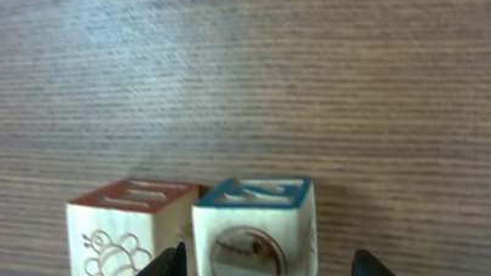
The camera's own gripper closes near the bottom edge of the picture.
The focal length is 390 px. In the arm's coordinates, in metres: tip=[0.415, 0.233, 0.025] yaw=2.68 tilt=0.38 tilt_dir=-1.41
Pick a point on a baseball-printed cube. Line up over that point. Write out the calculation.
Baseball-printed cube: pixel (254, 216)
Spot straight below the gripper: (271, 260)
Error right in the image ~ -0.004 m
Error up in the image ~ 0.011 m
Image right, in the arm's axes = (cos(yaw), sin(yaw)) = (cos(2.68), sin(2.68)) = (-0.895, 0.445)
Image up, in the arm's axes = (-sin(yaw), cos(yaw)) = (-0.445, -0.895)
Move = error right * image right + error up * image up = -0.004 * (-0.895, 0.445) + 0.011 * (-0.445, -0.895) = (-0.001, -0.012) m
New position = tip + move = (0.415, 0.233) + (-0.001, -0.012) = (0.414, 0.221) m
Length of the move = sqrt((-0.001)**2 + (-0.012)**2) = 0.012 m
Lined up before moving (within 0.02 m)? 0.012 < 0.02, so yes
